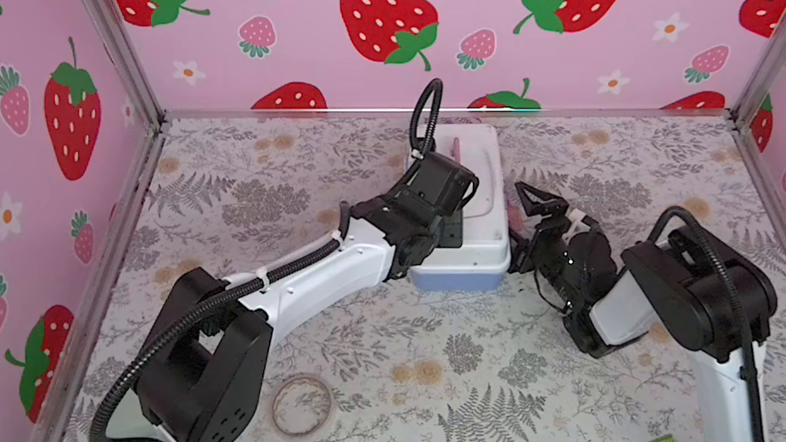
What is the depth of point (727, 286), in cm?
55.7
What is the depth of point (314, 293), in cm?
55.5
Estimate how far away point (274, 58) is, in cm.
117.5
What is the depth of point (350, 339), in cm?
94.2
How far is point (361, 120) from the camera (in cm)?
123.1
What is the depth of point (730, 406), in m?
0.615
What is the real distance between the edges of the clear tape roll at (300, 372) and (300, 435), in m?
0.083
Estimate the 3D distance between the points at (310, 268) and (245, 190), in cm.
61.1
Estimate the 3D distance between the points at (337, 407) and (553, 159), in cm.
59.7
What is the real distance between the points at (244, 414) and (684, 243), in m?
0.492
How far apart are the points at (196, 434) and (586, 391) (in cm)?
59.7
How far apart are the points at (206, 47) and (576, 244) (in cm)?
76.5
